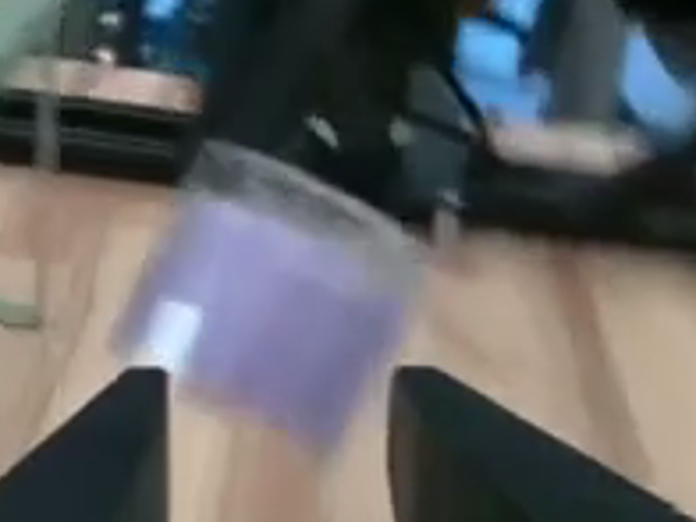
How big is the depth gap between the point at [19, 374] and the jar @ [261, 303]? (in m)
0.285 metres

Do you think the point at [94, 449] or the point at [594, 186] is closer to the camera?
the point at [94, 449]

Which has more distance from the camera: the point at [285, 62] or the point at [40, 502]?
the point at [285, 62]

